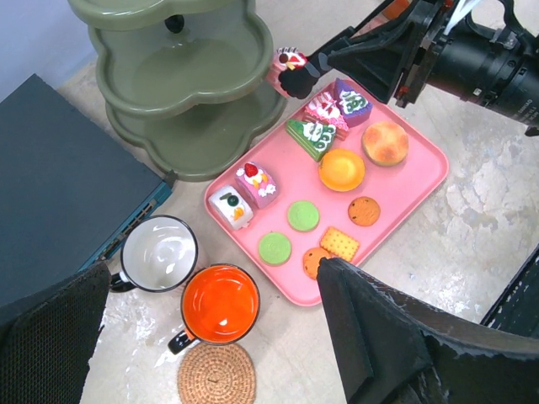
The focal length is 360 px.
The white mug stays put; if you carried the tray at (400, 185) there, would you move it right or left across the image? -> left
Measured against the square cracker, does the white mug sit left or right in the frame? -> left
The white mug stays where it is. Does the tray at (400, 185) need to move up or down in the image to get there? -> down
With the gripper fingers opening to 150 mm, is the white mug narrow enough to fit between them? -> Yes.
